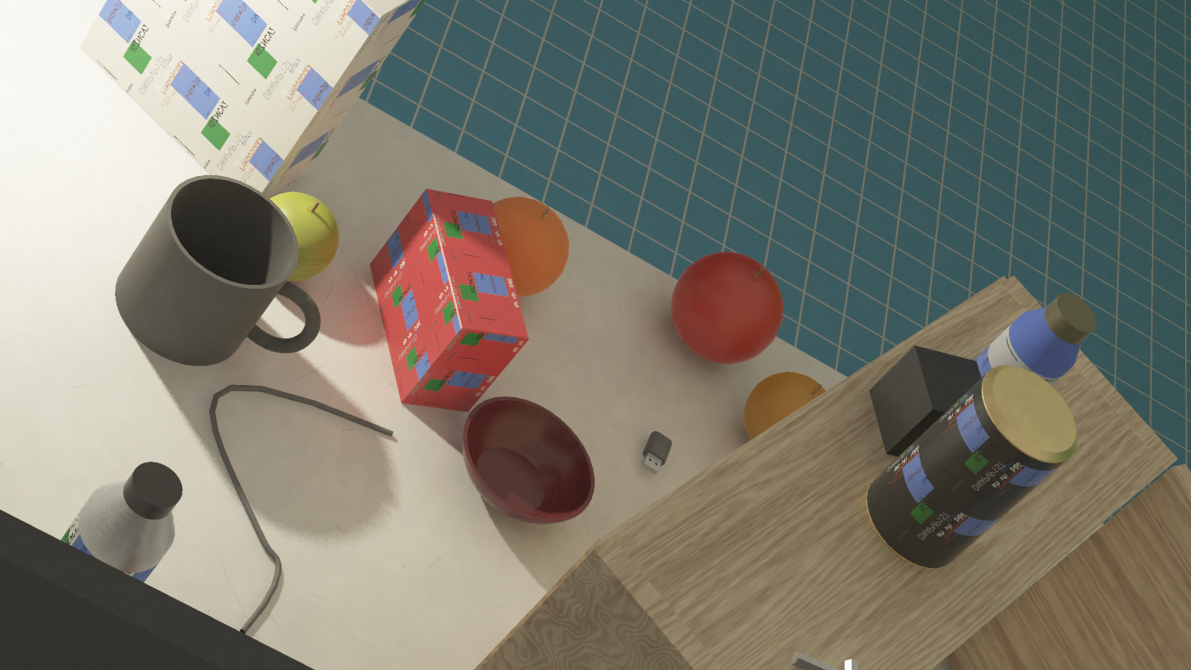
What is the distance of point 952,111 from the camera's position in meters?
3.501

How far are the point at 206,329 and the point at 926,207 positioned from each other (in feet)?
6.068

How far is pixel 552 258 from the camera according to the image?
1.807 meters

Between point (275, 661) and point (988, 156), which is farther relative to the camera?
point (988, 156)

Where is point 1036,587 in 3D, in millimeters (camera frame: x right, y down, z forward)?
(309, 177, 1782)

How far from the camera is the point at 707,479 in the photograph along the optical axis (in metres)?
1.440

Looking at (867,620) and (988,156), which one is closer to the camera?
(867,620)

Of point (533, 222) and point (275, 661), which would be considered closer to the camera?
point (275, 661)

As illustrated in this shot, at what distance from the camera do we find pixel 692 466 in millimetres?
1838

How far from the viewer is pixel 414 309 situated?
1724mm

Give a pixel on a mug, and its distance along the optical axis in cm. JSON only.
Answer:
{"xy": [199, 299], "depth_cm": 159.7}

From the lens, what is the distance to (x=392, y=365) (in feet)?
5.708

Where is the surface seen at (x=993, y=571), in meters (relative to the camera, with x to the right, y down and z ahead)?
(0.238, 0.142, 1.523)

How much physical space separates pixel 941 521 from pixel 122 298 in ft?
1.801

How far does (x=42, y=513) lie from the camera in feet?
4.968

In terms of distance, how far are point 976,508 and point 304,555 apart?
43.0 cm

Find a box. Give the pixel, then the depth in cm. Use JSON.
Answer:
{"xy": [447, 301], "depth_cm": 168.7}

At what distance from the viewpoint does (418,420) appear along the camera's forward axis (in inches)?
67.82

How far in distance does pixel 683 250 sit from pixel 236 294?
4.770 feet
